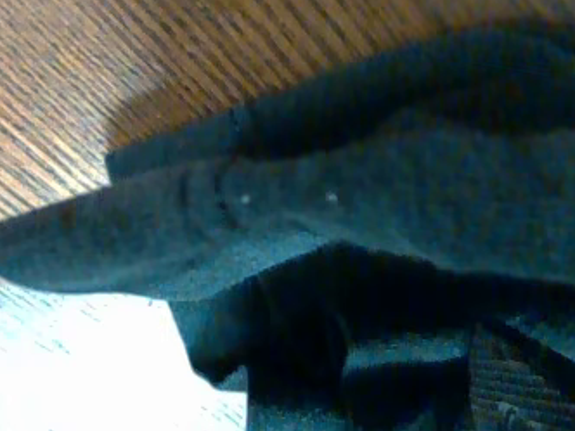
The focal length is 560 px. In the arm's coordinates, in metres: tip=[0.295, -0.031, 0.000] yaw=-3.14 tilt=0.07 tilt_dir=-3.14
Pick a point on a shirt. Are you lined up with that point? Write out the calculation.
Shirt: pixel (442, 187)
Where the gripper would land: (209, 328)
Gap right in the image ≈ 0.031 m
Gap up in the image ≈ 0.035 m
Image right, in the arm's axes = (cos(yaw), sin(yaw)) = (cos(-3.14), sin(-3.14)) = (-1.000, -0.002)
Image up, in the arm's axes = (-sin(yaw), cos(yaw)) = (0.002, -1.000)
Move = gap right × image right + gap up × image up = 0.031 × (-1.000, -0.002) + 0.035 × (0.002, -1.000) = (-0.031, -0.035) m
Goal = tip + move = (0.295, -0.031) + (-0.031, -0.035) = (0.264, -0.066) m
Distance to move = √((-0.031)² + (-0.035)²) = 0.047 m
Lined up (within 0.02 m)? 0.047 ≥ 0.02, so no
